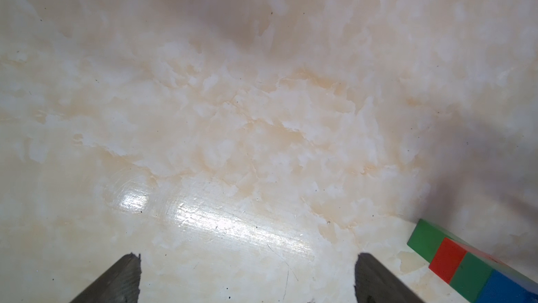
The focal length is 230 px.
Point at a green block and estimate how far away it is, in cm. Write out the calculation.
Location: (427, 237)
Endpoints: (427, 261), (445, 230)
Apparent size = sqrt((445 - 427)^2 + (261 - 230)^2) = 36 px
True size: about 3.4 cm
Distance from the camera = focal length * true size / apparent size = 230 * 3.4 / 36 = 21.7 cm
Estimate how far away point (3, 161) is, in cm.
17.7
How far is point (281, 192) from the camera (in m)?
0.219
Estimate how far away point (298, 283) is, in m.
0.242
